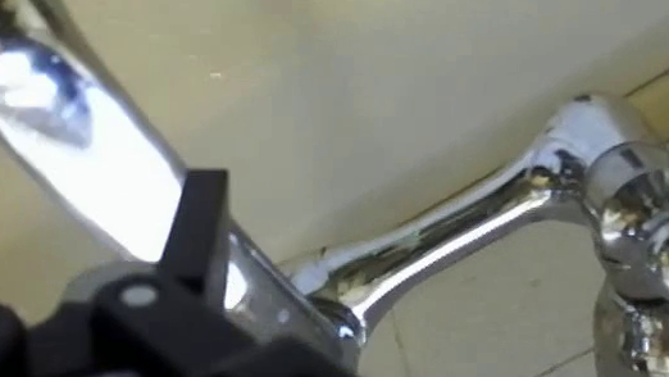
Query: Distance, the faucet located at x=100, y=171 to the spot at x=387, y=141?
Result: 12.4 inches.
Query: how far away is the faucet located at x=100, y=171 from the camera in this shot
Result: 7.6 inches.
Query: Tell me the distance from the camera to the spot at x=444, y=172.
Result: 18.2 inches.
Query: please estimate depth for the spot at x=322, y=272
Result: 10.9 inches.
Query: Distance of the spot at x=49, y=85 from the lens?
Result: 7.1 inches.
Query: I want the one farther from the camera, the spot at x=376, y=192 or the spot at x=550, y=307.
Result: The spot at x=376, y=192.
